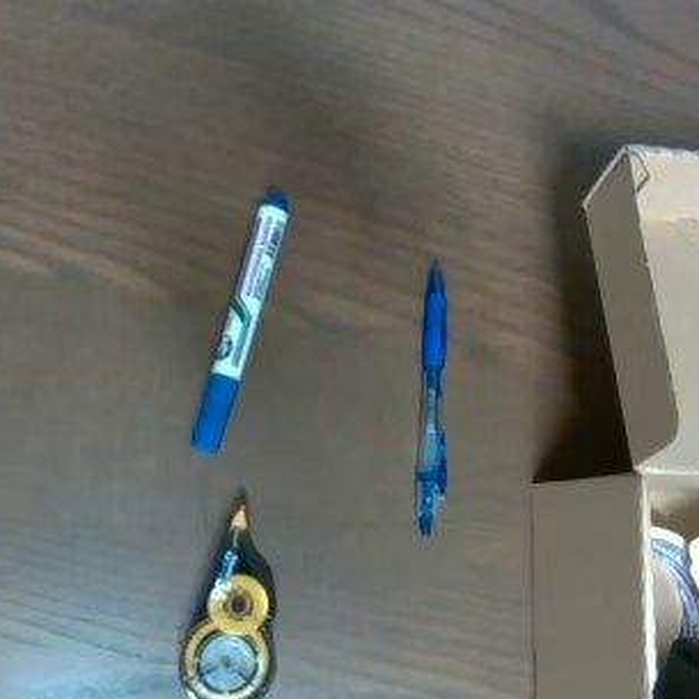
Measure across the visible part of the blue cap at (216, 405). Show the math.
True size ~ 3.9 cm
Opposite edges: (204, 451), (225, 376)
Size in the image = sqrt((225 - 204)**2 + (451 - 376)**2) = 78 px
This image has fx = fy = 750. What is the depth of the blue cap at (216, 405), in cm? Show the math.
Distance = focal length * true size / size in the image = 750 * 3.9 / 78 = 37.5 cm
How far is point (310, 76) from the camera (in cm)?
41.5
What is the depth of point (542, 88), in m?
0.44
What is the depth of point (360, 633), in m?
0.38
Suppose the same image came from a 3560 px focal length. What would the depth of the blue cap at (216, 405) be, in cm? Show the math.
Distance = focal length * true size / size in the image = 3560 * 3.9 / 78 = 178.0 cm
